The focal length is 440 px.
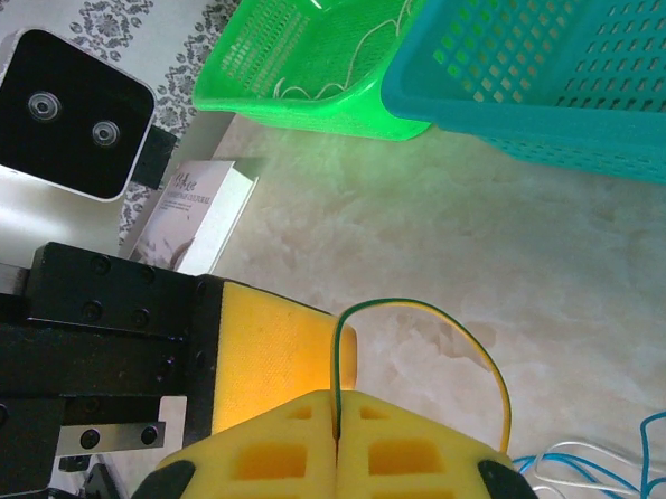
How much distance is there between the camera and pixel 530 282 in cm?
26.6

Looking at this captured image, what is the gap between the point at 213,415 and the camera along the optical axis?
137 mm

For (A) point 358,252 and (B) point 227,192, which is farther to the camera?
(B) point 227,192

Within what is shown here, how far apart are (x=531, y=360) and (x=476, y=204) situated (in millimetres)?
118

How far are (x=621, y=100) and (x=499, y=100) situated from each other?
0.235 ft

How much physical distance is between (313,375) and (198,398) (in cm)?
4.8

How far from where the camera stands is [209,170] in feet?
1.833

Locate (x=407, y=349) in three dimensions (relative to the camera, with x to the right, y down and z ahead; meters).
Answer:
(0.051, 0.069, 0.303)

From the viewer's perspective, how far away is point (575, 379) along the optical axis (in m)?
0.228

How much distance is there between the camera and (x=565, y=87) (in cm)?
30.1

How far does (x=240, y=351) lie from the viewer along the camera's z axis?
5.40 inches

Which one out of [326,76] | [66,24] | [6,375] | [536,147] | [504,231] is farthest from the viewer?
[66,24]

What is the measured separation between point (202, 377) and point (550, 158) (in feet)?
0.758

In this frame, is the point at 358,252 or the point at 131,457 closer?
the point at 358,252

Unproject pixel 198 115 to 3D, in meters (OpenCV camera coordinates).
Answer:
(-0.220, -0.219, 0.718)

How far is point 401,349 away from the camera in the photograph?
306mm

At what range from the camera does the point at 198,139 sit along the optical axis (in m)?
0.725
